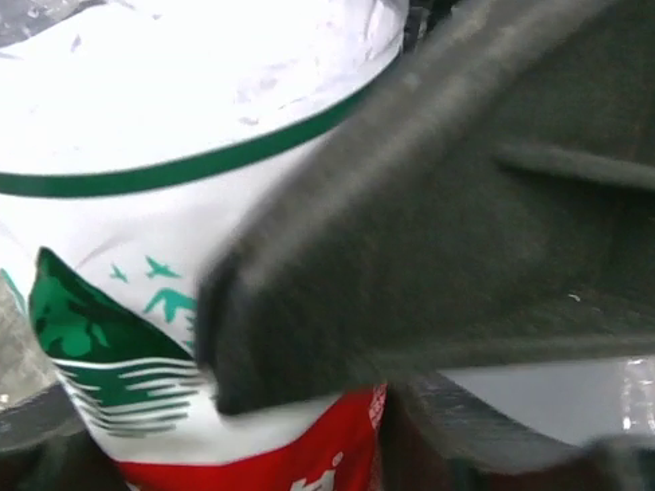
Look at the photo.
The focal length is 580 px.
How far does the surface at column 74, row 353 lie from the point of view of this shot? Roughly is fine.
Approx. 62 mm.
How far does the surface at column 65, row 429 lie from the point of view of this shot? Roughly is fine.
Approx. 73 mm.
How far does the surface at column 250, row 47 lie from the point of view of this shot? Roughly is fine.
Approx. 62 mm.
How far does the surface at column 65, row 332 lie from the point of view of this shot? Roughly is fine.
Approx. 61 mm.
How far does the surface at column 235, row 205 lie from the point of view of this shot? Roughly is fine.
Approx. 62 mm.
